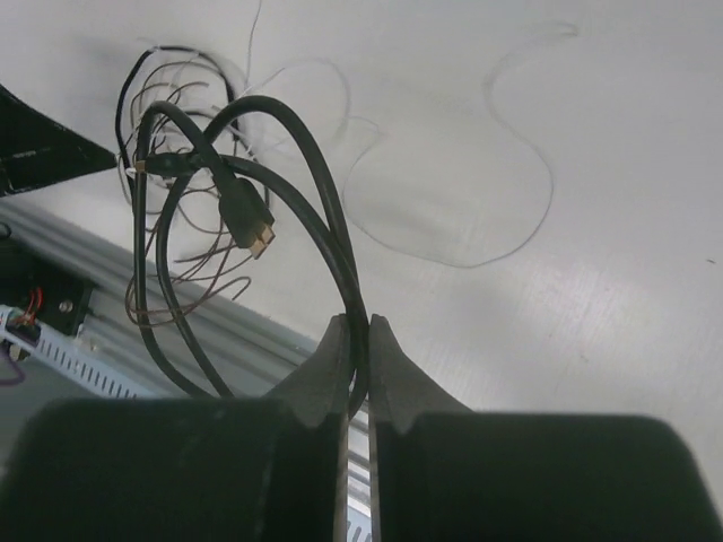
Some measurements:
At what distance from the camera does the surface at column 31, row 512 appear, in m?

about 0.029 m

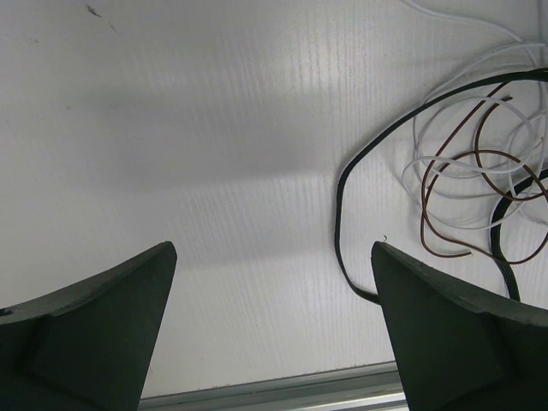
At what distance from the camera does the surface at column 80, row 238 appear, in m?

about 0.214 m

